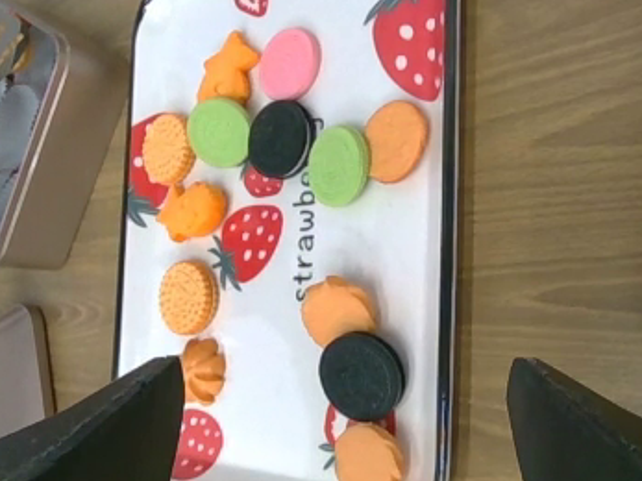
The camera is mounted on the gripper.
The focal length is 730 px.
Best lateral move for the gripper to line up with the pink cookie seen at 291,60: left.
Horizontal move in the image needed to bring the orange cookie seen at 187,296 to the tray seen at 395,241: right.
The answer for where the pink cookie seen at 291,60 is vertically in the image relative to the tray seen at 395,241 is up.
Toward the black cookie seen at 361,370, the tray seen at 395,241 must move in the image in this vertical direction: down.
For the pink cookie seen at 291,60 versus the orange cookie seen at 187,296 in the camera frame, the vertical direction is up.
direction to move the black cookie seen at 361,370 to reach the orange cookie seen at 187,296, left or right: left
